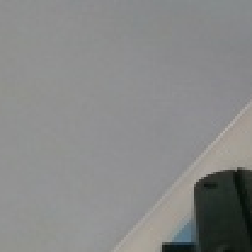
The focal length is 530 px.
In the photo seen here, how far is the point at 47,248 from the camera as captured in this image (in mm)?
150

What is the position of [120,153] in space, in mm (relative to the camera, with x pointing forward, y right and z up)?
(156, -1, -8)

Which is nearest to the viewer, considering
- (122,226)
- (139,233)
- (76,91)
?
(139,233)

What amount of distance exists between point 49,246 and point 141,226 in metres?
0.04

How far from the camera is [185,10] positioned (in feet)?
0.56

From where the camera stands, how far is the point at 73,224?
151 mm

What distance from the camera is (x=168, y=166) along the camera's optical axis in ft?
0.49

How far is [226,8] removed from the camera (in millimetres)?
168

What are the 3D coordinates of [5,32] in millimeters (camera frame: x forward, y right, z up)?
(190, -40, 32)

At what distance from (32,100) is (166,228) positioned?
7.8 centimetres

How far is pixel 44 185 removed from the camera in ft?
0.52

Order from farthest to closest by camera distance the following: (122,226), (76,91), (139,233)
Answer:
(76,91) > (122,226) > (139,233)

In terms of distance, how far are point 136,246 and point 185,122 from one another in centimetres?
5.1

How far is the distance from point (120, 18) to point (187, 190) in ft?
0.27

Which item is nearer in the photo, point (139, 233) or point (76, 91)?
point (139, 233)

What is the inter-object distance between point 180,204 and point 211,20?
0.08m

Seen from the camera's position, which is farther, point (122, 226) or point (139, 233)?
point (122, 226)

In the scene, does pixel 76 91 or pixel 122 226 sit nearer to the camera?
pixel 122 226

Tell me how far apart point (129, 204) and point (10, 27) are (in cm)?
8.1

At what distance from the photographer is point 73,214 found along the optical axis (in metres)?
0.15

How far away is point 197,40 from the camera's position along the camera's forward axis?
0.17 meters

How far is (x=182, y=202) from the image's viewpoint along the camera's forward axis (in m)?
0.11

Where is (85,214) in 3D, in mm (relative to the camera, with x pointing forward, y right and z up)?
(151, -11, -25)
